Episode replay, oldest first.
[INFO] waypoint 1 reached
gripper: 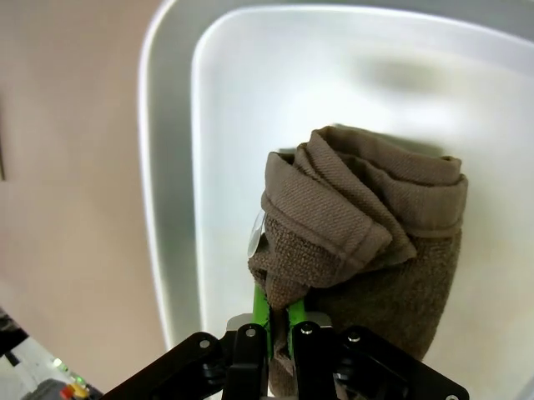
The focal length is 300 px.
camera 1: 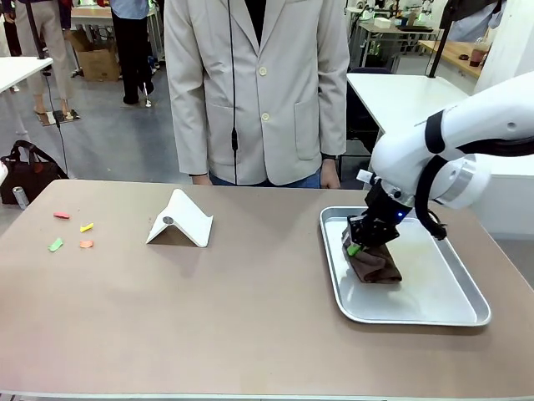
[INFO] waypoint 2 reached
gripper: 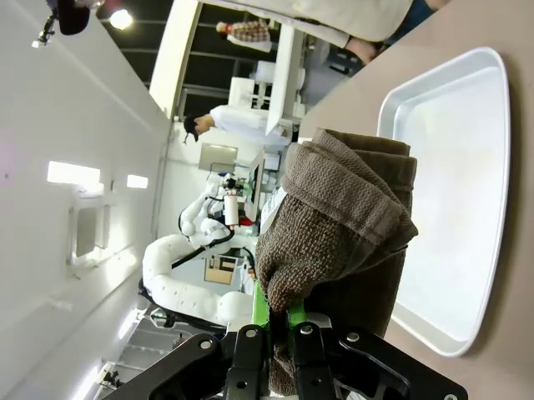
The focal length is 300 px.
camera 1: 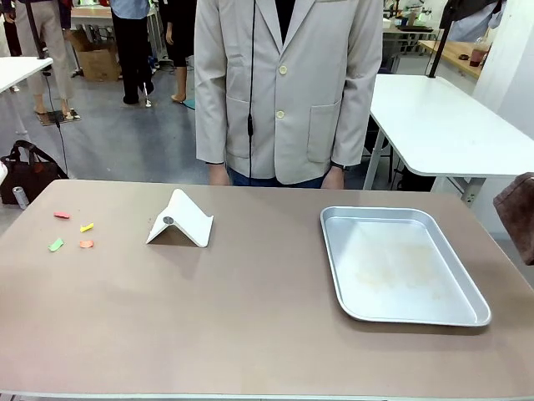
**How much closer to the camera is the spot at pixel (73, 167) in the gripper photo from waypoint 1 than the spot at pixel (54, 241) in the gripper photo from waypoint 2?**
205.6 centimetres

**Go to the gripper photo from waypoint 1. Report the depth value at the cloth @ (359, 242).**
~10.6 centimetres

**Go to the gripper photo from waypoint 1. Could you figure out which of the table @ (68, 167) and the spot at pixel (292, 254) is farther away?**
The table @ (68, 167)

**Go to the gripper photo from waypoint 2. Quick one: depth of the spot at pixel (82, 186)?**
~277.0 centimetres

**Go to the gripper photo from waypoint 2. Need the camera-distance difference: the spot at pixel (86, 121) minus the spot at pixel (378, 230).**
~253.0 centimetres

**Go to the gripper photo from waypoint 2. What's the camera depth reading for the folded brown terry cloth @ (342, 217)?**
~10.9 centimetres

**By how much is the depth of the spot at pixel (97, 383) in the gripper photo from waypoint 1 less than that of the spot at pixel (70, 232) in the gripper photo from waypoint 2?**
222.4 centimetres

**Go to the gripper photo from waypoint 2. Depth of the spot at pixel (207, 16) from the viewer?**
~599.1 centimetres

